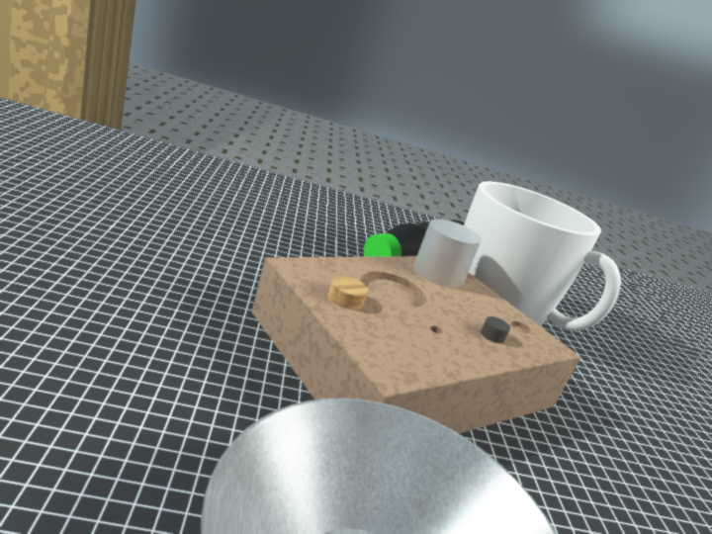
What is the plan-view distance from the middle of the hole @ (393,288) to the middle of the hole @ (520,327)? 3 in.
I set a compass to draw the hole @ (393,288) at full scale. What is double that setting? 2 in.
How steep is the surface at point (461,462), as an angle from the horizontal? 48 deg.
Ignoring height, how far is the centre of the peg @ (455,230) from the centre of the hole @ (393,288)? 2 in.
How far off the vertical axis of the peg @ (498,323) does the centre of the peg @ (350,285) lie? 4 in.
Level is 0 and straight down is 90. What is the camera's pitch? 24 deg.
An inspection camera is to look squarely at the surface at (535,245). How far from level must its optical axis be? 2 deg.
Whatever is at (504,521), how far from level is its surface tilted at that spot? 47 deg.
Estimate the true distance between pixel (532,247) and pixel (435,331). 5 in.
